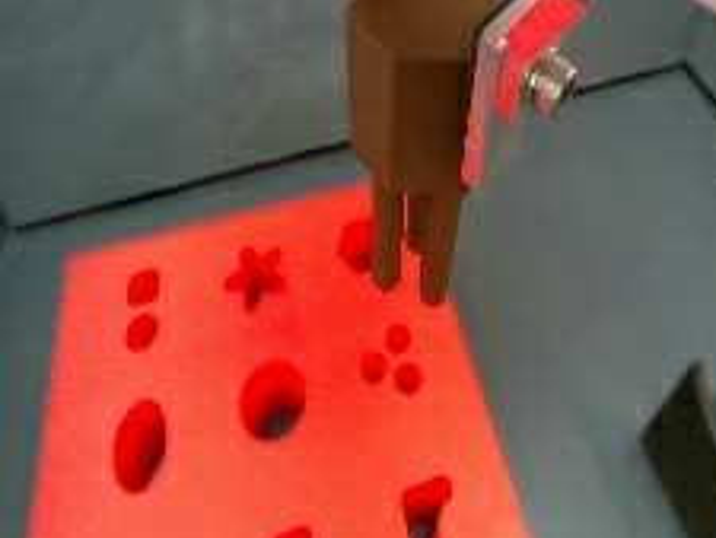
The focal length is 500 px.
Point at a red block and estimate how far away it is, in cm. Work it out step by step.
Position in the image: (240, 418)
Opposite edges: (52, 397), (482, 397)
Size in pixels = 482 - 52 = 430 px
Physical size ≈ 23.4 cm
Depth = focal length * physical size / size in pixels = 500 * 23.4 / 430 = 27.2 cm
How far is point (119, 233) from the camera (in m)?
0.389
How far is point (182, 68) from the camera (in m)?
0.404
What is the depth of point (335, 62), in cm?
43.4
